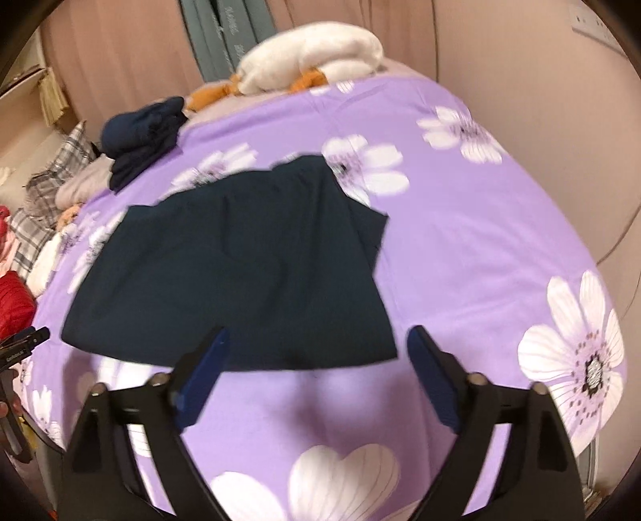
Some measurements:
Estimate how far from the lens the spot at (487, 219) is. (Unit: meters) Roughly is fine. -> 0.26 m
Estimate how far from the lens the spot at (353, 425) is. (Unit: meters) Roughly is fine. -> 0.16 m
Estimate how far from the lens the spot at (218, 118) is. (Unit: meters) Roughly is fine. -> 0.56 m
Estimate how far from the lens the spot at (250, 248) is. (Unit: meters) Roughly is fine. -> 0.28 m
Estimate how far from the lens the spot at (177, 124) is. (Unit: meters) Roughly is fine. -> 0.59 m
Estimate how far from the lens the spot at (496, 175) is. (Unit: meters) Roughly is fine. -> 0.30 m
